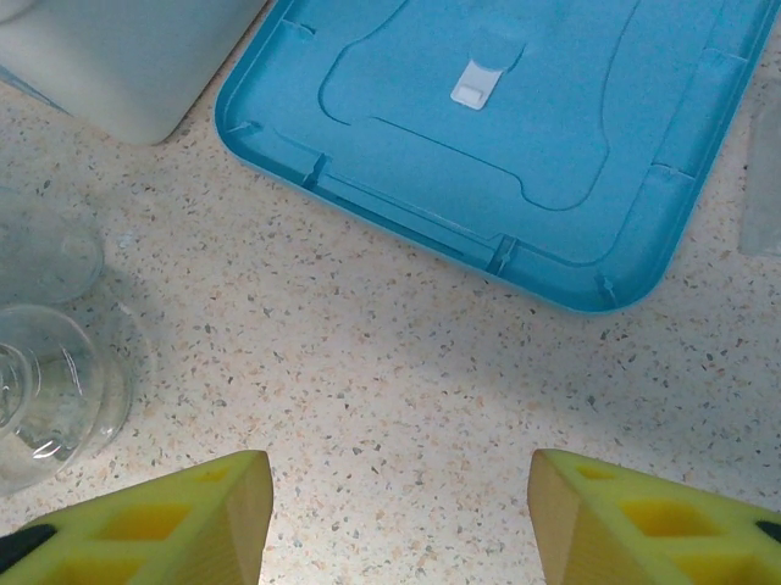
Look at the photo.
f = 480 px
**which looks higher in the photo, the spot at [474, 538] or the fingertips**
the fingertips

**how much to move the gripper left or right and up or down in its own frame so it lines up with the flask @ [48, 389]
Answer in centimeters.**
left by 14.4 / down by 4.9

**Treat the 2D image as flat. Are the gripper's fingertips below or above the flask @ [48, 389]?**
below

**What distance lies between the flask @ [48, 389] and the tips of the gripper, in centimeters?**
17.7

